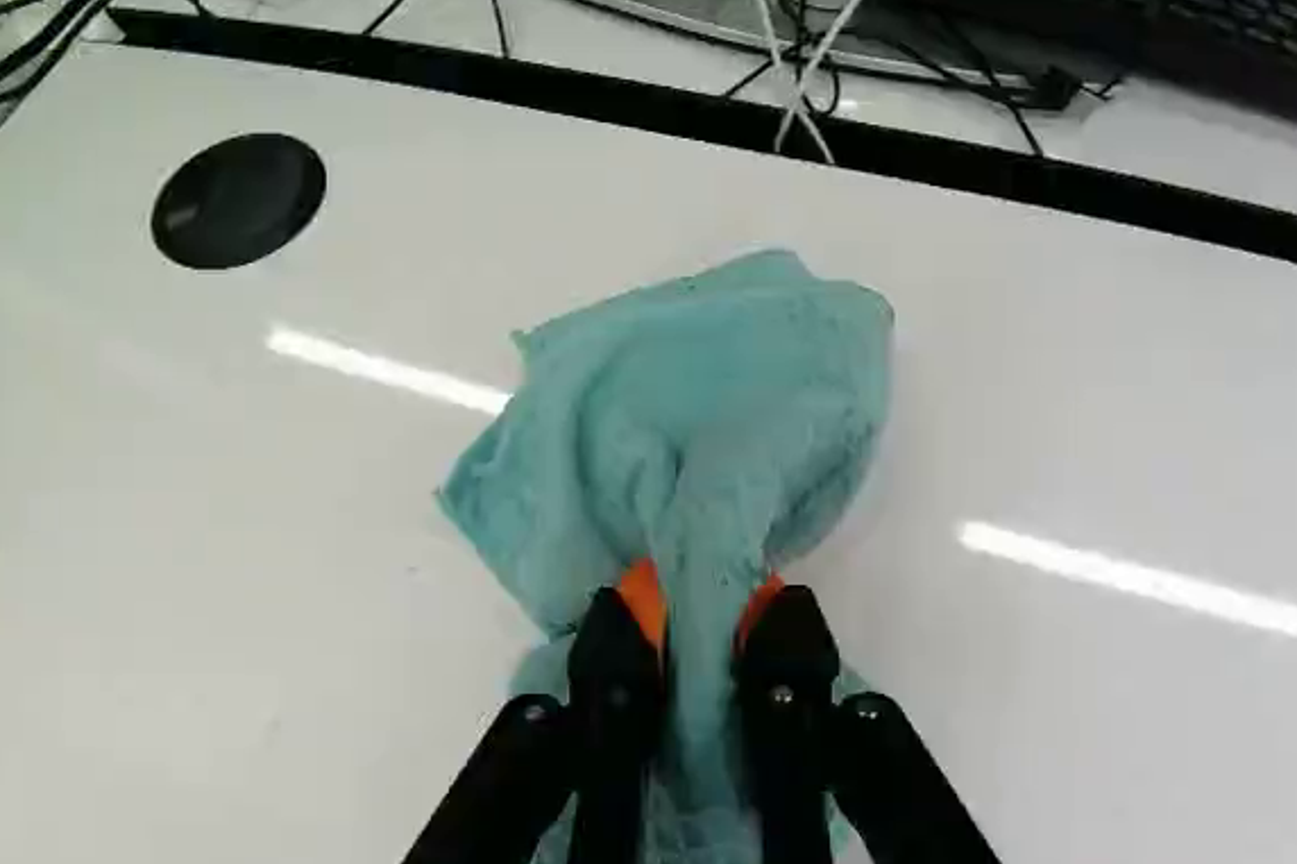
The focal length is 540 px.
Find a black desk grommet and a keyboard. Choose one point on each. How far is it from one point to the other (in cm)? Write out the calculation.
Black desk grommet: pixel (236, 200), depth ≈ 27.1 cm
Keyboard: pixel (1130, 7), depth ≈ 26.7 cm
Offset across the image ≈ 46.7 cm
Depth offset = 27.1 - 26.7 = 0.4 cm
Distance = √(offset across the image² + depth offset²) = √(46.7² + 0.4²) = 46.7 cm
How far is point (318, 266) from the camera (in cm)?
25.9
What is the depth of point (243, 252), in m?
0.262
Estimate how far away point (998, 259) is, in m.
0.258
